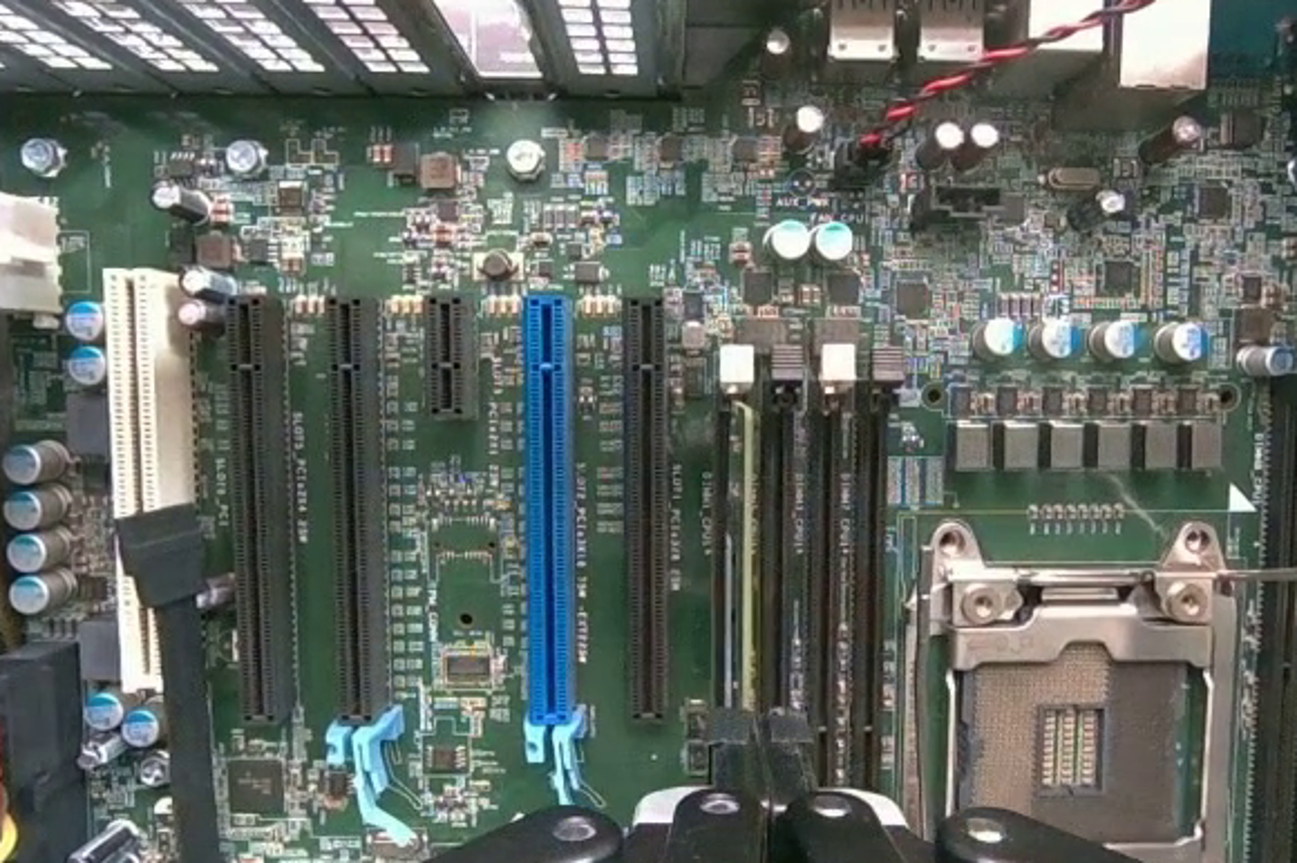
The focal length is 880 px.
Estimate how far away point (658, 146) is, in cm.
18.8
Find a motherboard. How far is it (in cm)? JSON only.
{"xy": [466, 790], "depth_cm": 19.6}
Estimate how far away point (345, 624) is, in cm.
18.8
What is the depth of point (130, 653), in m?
0.18
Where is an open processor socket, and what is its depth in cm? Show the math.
Pixel: (1078, 723)
Opposite edges: (950, 703), (1236, 705)
Apparent size = √((1236 − 950)² + (705 − 703)²) = 286 px
Physical size ≈ 6.7 cm
Depth = focal length × physical size / apparent size = 880 × 6.7 / 286 = 20.6 cm
